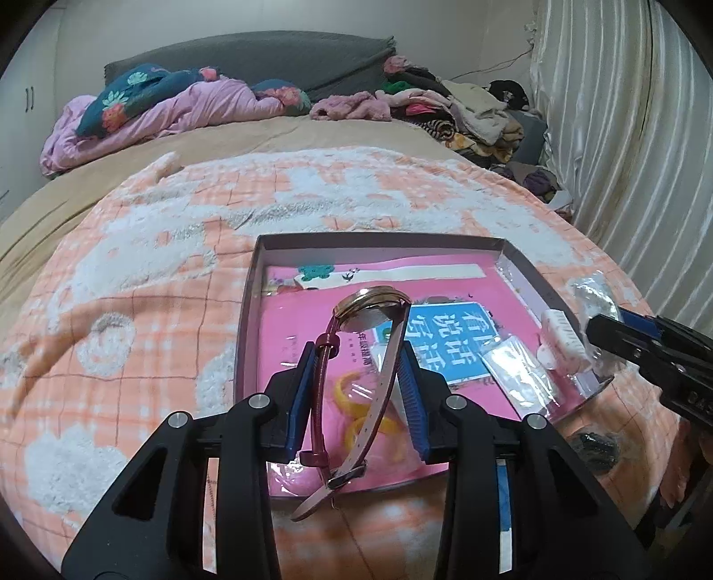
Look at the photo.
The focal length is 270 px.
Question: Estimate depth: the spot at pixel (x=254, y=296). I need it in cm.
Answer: Roughly 21.8 centimeters.

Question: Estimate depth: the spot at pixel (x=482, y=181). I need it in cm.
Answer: Roughly 61.7 centimeters.

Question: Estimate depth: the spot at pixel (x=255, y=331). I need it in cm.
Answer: Roughly 20.2 centimeters.

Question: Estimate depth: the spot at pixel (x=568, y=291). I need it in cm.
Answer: Roughly 30.8 centimeters.

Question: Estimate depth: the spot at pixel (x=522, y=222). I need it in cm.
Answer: Roughly 46.9 centimeters.

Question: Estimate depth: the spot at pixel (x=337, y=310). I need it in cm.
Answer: Roughly 11.6 centimeters.

